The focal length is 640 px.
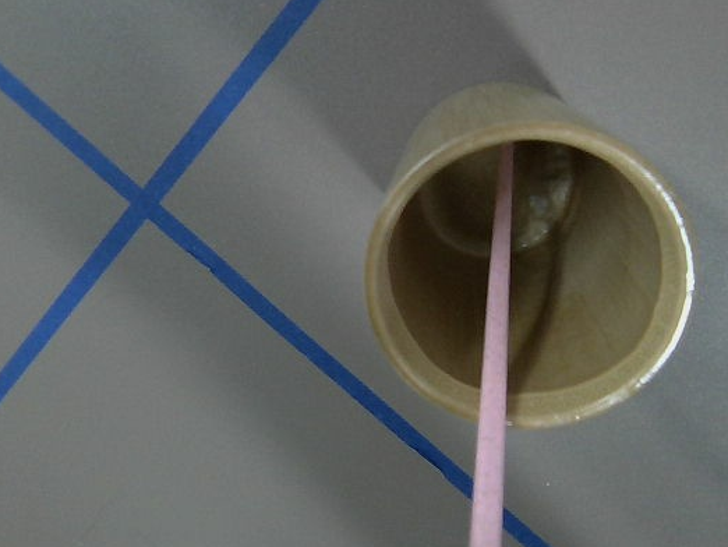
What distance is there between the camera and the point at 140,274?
31.8cm

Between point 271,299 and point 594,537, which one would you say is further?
point 594,537

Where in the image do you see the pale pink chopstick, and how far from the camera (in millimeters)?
[497, 346], 181 millimeters

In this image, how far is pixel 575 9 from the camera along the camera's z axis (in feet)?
0.82

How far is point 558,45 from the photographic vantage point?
0.840ft

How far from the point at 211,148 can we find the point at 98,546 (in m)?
0.26

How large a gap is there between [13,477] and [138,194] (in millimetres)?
202

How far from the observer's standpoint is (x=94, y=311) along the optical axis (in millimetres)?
329

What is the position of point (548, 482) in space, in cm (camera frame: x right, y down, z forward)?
(9.4, 10.6, 33.2)

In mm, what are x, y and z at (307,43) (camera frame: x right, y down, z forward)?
(-24, -96, 268)

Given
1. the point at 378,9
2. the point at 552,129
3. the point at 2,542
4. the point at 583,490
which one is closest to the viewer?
the point at 552,129

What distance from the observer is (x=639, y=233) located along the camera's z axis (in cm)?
18.0

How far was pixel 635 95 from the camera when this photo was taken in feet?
0.85

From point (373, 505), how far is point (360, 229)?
0.16 m

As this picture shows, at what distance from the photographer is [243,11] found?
266 millimetres

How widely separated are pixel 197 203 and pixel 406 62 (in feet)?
0.38

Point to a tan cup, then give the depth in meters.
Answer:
[526,256], 0.268 meters

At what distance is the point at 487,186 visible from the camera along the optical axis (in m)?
0.28

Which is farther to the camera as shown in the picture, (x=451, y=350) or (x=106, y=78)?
(x=106, y=78)
